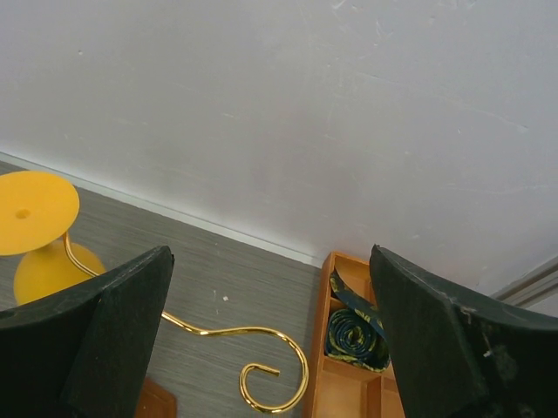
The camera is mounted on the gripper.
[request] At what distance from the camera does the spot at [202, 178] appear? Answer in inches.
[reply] It's about 20.9 inches away.
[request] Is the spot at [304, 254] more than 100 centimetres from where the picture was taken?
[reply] Nope.
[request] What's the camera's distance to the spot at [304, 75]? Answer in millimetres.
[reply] Looks like 375 millimetres.
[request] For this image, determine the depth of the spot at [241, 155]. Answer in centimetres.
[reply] That's 48.0 centimetres.
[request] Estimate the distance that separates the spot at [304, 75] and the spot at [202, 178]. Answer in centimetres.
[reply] My estimate is 23.5 centimetres.
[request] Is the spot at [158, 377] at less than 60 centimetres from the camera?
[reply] Yep.
